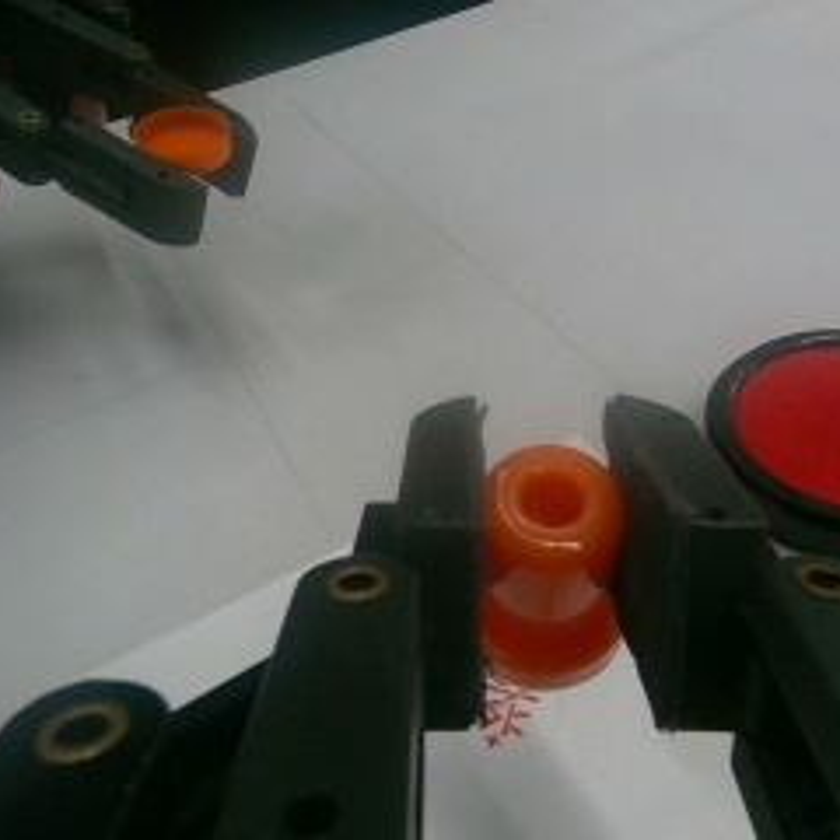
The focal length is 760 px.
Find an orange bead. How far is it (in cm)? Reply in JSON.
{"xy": [554, 498], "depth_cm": 9.4}
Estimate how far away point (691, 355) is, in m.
0.225
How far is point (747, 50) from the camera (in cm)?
37.8
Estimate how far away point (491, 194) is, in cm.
31.1
